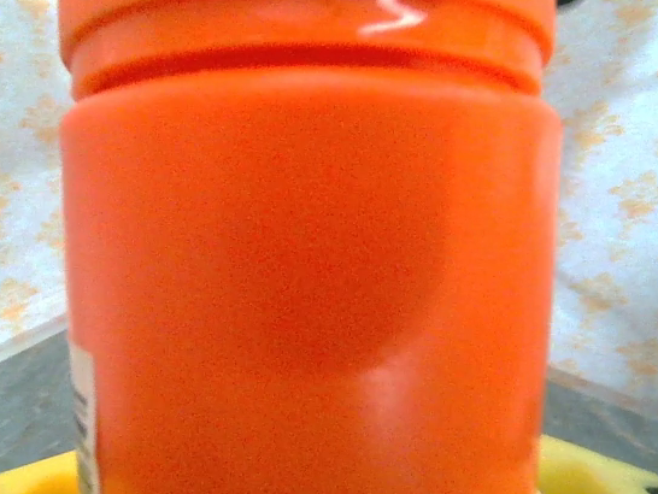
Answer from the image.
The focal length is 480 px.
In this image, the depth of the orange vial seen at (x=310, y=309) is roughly 4.5 centimeters.
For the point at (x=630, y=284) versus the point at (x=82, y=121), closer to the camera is the point at (x=82, y=121).
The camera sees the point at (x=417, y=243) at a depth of 4.7 centimeters.
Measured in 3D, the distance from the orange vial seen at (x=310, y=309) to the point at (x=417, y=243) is 1.2 centimeters.
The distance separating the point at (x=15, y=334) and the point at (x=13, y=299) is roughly 4.2 centimeters.
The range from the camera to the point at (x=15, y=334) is 51.3 centimeters.
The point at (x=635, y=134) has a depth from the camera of 51.6 centimeters.
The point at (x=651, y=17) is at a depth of 48.4 centimeters.
